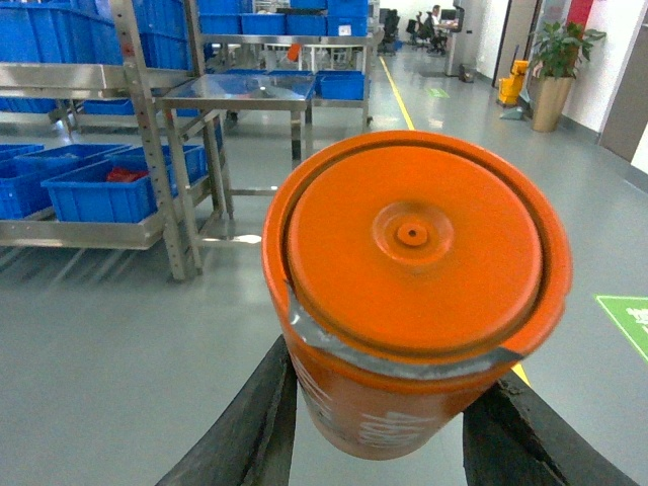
Operator: Guess how far the round orange plastic cap is from the lens. I need it in centimetres. No need to be exact.
Robot: Close to 6 cm.
Operator: How far should the jaws open to grab the round orange plastic cap, in centimetres? No need to be exact.
Robot: About 4 cm.
